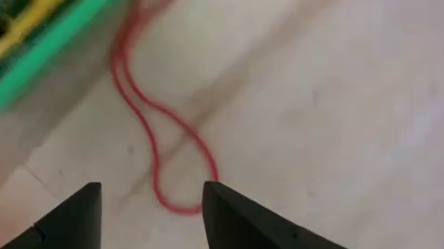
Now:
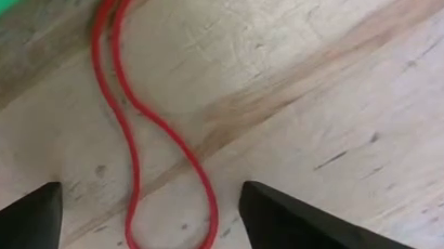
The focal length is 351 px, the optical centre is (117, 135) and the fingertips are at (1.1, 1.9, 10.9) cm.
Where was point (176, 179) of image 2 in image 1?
[183, 148]
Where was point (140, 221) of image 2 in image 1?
[163, 183]
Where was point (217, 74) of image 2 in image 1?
[195, 72]
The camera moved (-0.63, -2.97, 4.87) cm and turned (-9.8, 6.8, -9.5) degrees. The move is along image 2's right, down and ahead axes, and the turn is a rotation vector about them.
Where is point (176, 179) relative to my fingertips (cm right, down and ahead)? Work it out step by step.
Match in image 1: (183, 148)
Lens distortion: small
Corrected for the turn = (183, 148) rotated by (9.8, -6.8, 9.5) degrees = (143, 95)
Disparity in y = 95 - 179 = -84 px
Pixels from centre = 95 - 135 = -40 px
Depth = (focal length * move down - pixels from centre * move ahead) / disparity = (351 * (-2.97) - (-40) * 4.87) / (-84) = (-1042.47 - (-194.8)) / (-84) = -847.67 / (-84) = 10.1 cm
Right of the camera = (x - centre x) * depth / focal length = (176 - 117) * 10.1 / 351 = 1.7 cm
Down from the camera = (y - centre y) * depth / focal length = (179 - 135) * 10.1 / 351 = 1.3 cm
From the fingertips = (right, down, depth) - fingertips = (1.7, 1.3, 10.1) - (1.1, 1.9, 10.9) = (0.6, -0.6, -0.8) cm
If I closed now, would that point be between the fingertips? yes
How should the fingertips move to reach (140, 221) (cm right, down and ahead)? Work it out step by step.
Match in image 1: (163, 183)
Lens distortion: small
Corrected for the turn = (163, 183) rotated by (9.8, -6.8, 9.5) degrees = (117, 126)
Disparity in y = 126 - 221 = -95 px
Pixels from centre = 126 - 135 = -9 px
Depth = (focal length * move down - pixels from centre * move ahead) / disparity = (351 * (-2.97) - (-9) * 4.87) / (-95) = (-1042.47 - (-43.83)) / (-95) = -998.64 / (-95) = 10.5 cm
Right of the camera = (x - centre x) * depth / focal length = (140 - 117) * 10.5 / 351 = 0.7 cm
Down from the camera = (y - centre y) * depth / focal length = (221 - 135) * 10.5 / 351 = 2.6 cm
From the fingertips = (right, down, depth) - fingertips = (0.7, 2.6, 10.5) - (1.1, 1.9, 10.9) = (-0.4, 0.7, -0.4) cm
If I closed now, would that point be between the fingertips? yes
